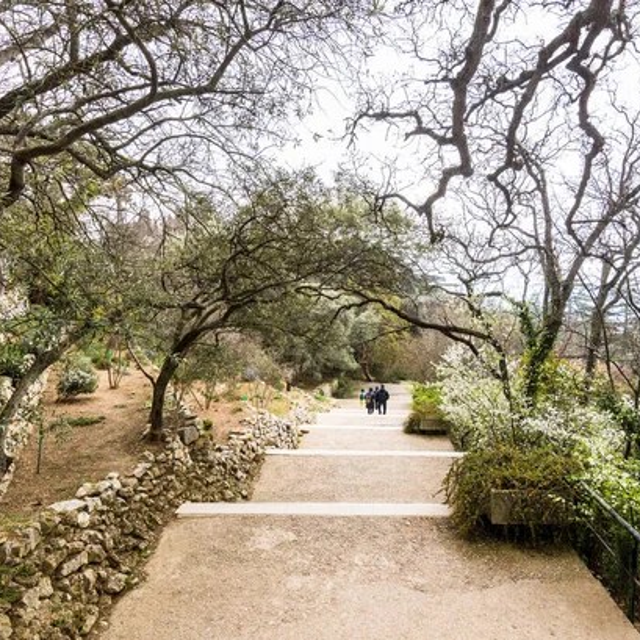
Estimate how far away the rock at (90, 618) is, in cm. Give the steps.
Edge pixels: (87, 605), (86, 634)
Actual size ~ 23.7 cm
Size in pixels = sqrt((87 - 86)**2 + (634 - 605)**2) = 29 px
Focal length ~ 440 px
Depth = focal length * actual size / size in pixels = 440 * 23.7 / 29 = 359.6 cm
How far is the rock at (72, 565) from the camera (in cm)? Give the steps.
Edge pixels: (56, 575), (88, 555)
Actual size ~ 32.2 cm
Size in pixels = sqrt((88 - 56)**2 + (575 - 555)**2) = 38 px
Depth = focal length * actual size / size in pixels = 440 * 32.2 / 38 = 372.8 cm
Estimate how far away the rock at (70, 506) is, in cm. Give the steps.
Edge pixels: (51, 510), (86, 503)
Actual size ~ 35.7 cm
Size in pixels = sqrt((86 - 51)**2 + (510 - 503)**2) = 36 px
Depth = focal length * actual size / size in pixels = 440 * 35.7 / 36 = 436.3 cm
